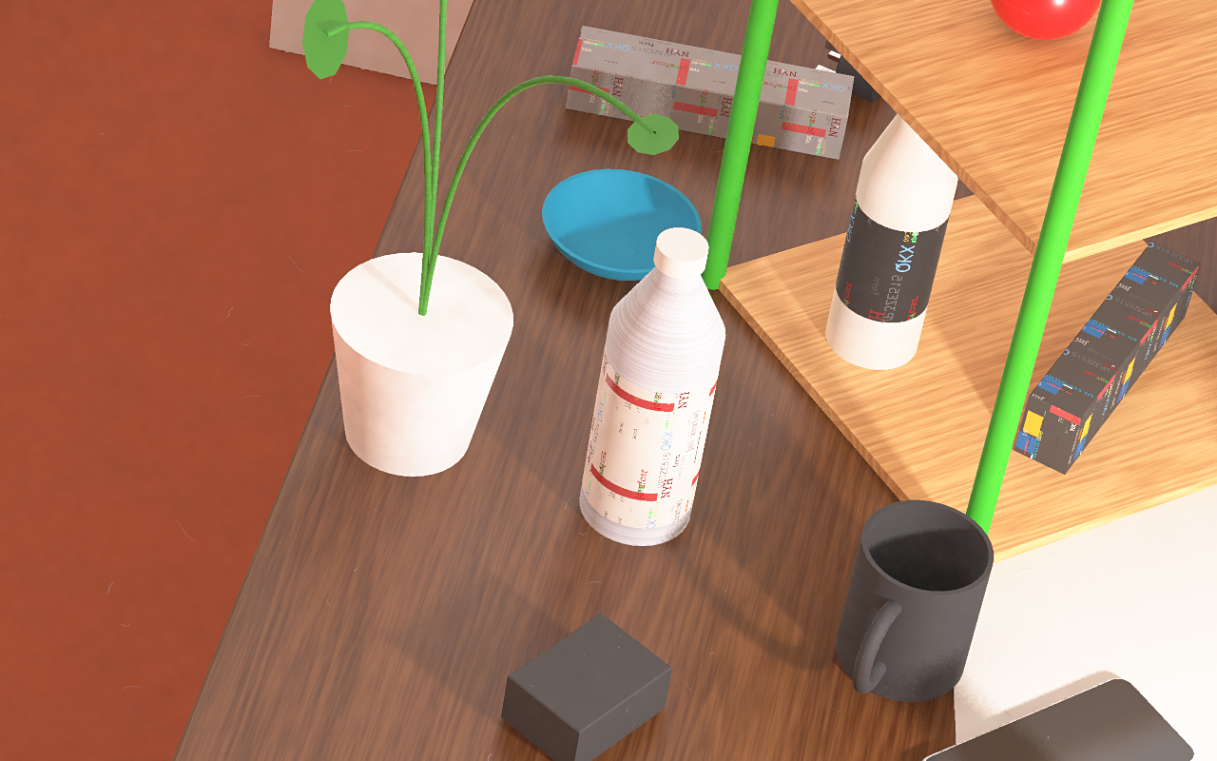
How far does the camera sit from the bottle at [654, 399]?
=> 7.0 ft
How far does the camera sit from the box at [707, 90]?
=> 8.2 ft
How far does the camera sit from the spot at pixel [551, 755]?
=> 6.8 ft
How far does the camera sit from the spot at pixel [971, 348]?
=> 7.8 ft
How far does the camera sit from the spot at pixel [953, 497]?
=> 7.4 ft
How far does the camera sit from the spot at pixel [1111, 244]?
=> 6.8 ft
